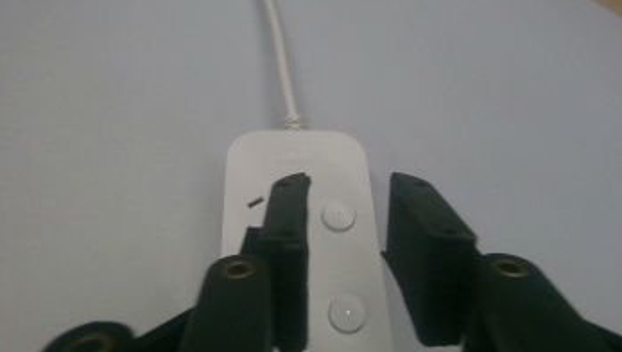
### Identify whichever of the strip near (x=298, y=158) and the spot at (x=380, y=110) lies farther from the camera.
The spot at (x=380, y=110), by depth.

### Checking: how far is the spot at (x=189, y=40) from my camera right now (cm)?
The camera is 26.1 centimeters from the spot at (x=189, y=40).

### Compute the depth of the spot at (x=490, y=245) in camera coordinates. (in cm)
20.8 centimeters from the camera.

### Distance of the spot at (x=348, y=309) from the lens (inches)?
It's roughly 6.0 inches from the lens.

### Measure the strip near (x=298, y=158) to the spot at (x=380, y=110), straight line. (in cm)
Approximately 8.5 centimeters.

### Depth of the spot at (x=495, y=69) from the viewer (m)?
0.278 meters from the camera.

